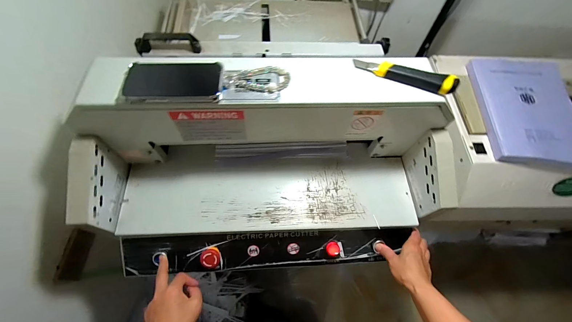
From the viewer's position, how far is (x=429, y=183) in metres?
0.50

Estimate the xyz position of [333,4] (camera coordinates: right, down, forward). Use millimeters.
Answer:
(157, -521, 849)

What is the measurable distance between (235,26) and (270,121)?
400mm

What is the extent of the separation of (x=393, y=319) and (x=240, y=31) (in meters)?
1.39

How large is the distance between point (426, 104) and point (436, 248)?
1.31 meters

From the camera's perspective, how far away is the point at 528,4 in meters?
1.07

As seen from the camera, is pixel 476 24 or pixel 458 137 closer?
pixel 458 137

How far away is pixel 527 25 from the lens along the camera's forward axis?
3.658 ft

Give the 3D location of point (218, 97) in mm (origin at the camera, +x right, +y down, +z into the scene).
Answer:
(-105, -98, 393)

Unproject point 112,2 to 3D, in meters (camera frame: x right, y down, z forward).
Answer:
(-0.523, -0.479, 0.768)

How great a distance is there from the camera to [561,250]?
1.40m

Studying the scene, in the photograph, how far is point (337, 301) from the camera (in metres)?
1.27

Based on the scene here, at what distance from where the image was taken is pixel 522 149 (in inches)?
22.42

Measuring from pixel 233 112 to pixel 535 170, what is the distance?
2.349ft

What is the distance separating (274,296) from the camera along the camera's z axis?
49.09 inches

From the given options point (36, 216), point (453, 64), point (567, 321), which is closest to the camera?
point (36, 216)

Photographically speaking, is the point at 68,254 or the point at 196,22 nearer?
the point at 68,254

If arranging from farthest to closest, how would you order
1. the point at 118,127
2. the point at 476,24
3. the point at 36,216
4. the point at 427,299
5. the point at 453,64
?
the point at 476,24
the point at 453,64
the point at 36,216
the point at 118,127
the point at 427,299

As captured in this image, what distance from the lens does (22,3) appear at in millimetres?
577

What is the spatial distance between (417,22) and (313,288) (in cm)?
129.8

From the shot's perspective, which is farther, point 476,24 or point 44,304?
point 476,24

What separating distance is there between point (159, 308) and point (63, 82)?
62.5 centimetres

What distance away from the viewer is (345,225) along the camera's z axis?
1.696 ft
